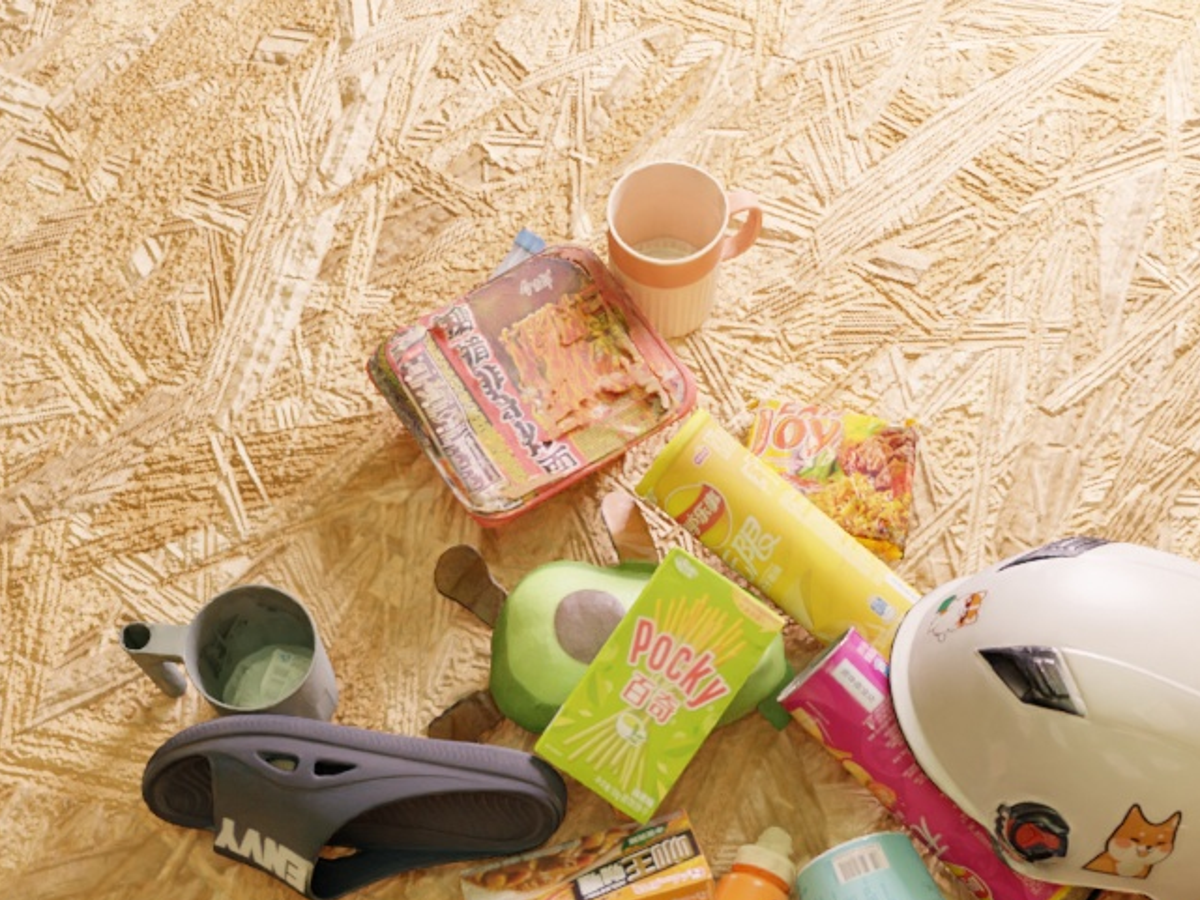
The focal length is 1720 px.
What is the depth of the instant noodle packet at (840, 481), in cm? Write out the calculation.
Opposite edges: (744, 441), (913, 480)
True size ≈ 12.1 cm
Apparent size = √((913 - 744)² + (480 - 441)²) = 173 px
Distance from the camera = focal length · true size / apparent size = 1720 · 12.1 / 173 = 120.3 cm
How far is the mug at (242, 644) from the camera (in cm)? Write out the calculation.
Opposite edges: (121, 644), (329, 657)
True size ≈ 13.5 cm
Apparent size = √((329 - 121)² + (657 - 644)²) = 208 px
Distance from the camera = focal length · true size / apparent size = 1720 · 13.5 / 208 = 111.6 cm
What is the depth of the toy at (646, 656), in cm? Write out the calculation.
Opposite edges: (439, 557), (784, 679)
True size ≈ 24.1 cm
Apparent size = √((784 - 439)² + (679 - 557)²) = 366 px
Distance from the camera = focal length · true size / apparent size = 1720 · 24.1 / 366 = 113.3 cm
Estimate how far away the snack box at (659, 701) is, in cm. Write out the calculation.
Opposite edges: (733, 582), (589, 789)
True size ≈ 15.7 cm
Apparent size = √((733 - 589)² + (789 - 582)²) = 252 px
Distance from the camera = focal length · true size / apparent size = 1720 · 15.7 / 252 = 107.2 cm
